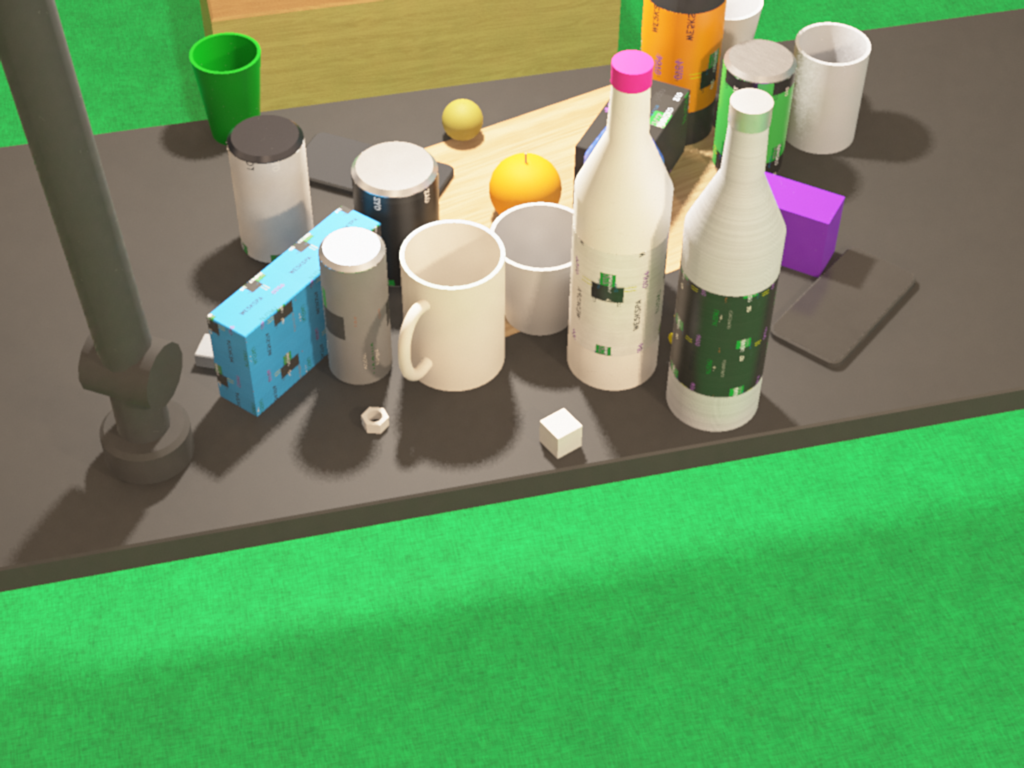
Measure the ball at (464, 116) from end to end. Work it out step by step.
Real span ≈ 3.8 cm
Endpoints: (448, 134), (476, 105)
Apparent span = √((476 − 448)² + (134 − 105)²) = 40 px
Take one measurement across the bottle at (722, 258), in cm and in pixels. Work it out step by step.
Real span ≈ 7.4 cm
Endpoints: (681, 254), (780, 265)
Apparent span = √((780 − 681)² + (265 − 254)²) = 100 px
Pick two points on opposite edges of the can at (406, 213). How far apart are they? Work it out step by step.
Real span ≈ 6.3 cm
Endpoints: (366, 216), (438, 211)
Apparent span = √((438 − 366)² + (216 − 211)²) = 72 px
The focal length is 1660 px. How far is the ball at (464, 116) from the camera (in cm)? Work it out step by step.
Distance = focal length × real span / apparent span = 1660 × 3.8 / 40 = 157.7 cm
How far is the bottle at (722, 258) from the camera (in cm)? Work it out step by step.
Distance = focal length × real span / apparent span = 1660 × 7.4 / 100 = 122.8 cm
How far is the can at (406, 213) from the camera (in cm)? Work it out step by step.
Distance = focal length × real span / apparent span = 1660 × 6.3 / 72 = 145.2 cm
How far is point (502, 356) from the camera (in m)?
1.40
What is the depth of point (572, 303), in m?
1.35
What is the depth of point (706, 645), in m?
2.33
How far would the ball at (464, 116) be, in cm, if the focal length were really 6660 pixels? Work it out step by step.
Distance = focal length × real span / apparent span = 6660 × 3.8 / 40 = 632.7 cm
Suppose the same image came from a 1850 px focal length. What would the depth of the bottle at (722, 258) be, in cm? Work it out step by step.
Distance = focal length × real span / apparent span = 1850 × 7.4 / 100 = 136.9 cm
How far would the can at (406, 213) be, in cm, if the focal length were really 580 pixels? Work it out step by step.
Distance = focal length × real span / apparent span = 580 × 6.3 / 72 = 50.8 cm
